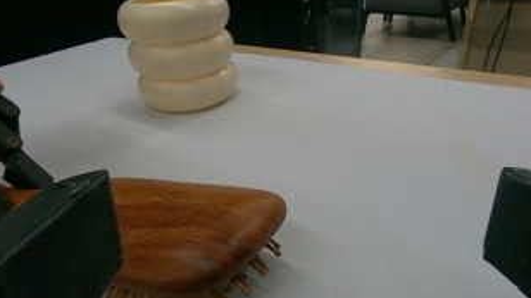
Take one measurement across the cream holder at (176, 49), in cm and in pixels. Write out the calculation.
Actual size: about 9.9 cm
Opposite edges: (129, 58), (234, 43)
Apparent size = sqrt((234 - 129)^2 + (58 - 43)^2) = 106 px
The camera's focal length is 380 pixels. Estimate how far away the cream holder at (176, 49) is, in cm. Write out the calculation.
Depth = focal length * actual size / apparent size = 380 * 9.9 / 106 = 35.5 cm
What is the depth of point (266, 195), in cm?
18.4
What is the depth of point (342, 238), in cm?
20.6
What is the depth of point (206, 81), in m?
0.358
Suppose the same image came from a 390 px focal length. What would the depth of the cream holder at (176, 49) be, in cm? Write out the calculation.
Depth = focal length * actual size / apparent size = 390 * 9.9 / 106 = 36.4 cm
